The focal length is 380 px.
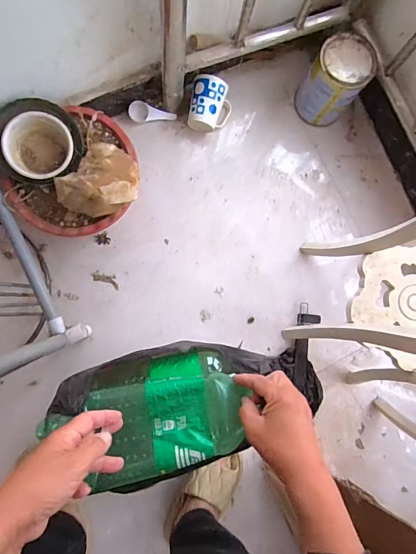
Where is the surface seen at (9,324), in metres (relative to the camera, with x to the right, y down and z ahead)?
(-0.457, 0.109, 0.884)

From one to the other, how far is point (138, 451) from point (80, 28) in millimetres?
679

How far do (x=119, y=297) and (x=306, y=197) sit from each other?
51.1cm

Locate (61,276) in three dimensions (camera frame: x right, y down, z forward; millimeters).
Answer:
(-336, -1, 876)

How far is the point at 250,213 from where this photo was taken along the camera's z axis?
3.008 ft

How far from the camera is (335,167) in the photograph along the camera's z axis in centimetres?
95.8

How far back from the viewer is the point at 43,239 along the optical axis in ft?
2.85

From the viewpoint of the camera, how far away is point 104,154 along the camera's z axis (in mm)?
719

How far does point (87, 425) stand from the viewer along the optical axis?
1.371ft

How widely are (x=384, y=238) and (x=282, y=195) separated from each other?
329 millimetres

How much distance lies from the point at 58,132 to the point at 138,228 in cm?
26.1

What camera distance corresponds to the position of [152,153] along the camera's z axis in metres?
0.92

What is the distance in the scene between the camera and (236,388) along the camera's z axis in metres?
0.50

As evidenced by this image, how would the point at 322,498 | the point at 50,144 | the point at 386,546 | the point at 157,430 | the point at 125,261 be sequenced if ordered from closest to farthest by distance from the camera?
the point at 322,498 < the point at 157,430 < the point at 386,546 < the point at 50,144 < the point at 125,261

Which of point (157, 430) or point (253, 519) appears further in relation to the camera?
point (253, 519)

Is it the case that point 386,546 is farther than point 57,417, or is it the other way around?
point 386,546

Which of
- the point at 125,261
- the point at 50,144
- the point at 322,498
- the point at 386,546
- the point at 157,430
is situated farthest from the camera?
the point at 125,261

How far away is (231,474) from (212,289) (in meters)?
0.41

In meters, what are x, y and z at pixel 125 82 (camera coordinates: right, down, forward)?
(-0.179, -0.422, 0.834)

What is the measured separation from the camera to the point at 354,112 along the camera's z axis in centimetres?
96.4

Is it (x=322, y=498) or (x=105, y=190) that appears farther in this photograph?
(x=105, y=190)

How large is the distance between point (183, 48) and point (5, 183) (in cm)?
42.2

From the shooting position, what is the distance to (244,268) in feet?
3.00
